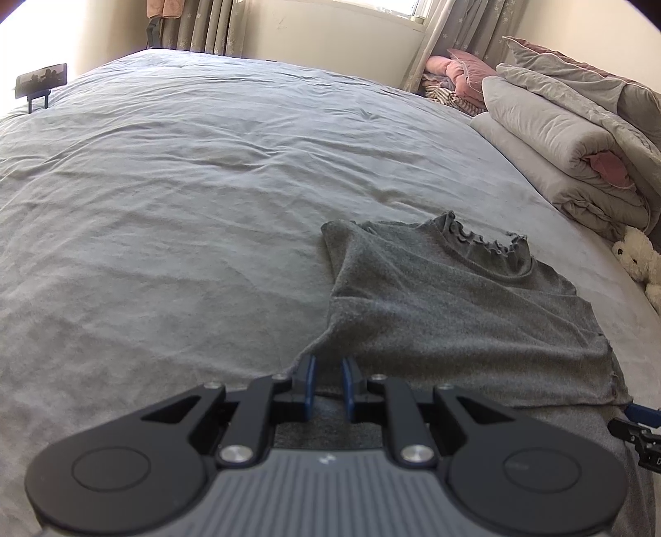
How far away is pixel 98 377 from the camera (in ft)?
0.417

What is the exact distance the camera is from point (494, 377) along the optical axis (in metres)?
0.180

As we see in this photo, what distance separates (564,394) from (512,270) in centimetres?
15.1

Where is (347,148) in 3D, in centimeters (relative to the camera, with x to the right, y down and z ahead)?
(3.0, -20.3, 40.8)

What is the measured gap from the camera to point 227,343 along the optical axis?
0.165m

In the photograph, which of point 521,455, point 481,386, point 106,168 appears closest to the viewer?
point 521,455

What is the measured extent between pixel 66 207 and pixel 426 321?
1.066ft

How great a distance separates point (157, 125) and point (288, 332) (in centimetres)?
38.8

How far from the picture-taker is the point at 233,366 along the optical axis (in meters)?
0.156

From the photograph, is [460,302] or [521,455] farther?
[460,302]

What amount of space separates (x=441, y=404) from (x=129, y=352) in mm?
155

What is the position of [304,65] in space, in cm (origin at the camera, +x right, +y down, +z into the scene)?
(-15.6, -164.2, 180.6)

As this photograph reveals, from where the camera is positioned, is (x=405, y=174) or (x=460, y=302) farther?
(x=405, y=174)

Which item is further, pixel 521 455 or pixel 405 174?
pixel 405 174

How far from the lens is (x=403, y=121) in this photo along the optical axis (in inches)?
25.33

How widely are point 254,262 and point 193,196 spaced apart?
0.102 meters

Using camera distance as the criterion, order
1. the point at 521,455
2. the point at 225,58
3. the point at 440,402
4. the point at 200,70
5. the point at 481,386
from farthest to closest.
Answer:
1. the point at 225,58
2. the point at 200,70
3. the point at 481,386
4. the point at 440,402
5. the point at 521,455

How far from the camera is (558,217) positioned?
50.0 cm

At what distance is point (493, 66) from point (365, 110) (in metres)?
1.952

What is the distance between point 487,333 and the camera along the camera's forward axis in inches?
8.15

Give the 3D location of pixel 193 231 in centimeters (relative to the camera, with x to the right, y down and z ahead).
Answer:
(-10.2, -4.5, 21.9)

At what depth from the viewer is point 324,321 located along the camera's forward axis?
0.625ft

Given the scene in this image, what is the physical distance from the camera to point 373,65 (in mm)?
1767
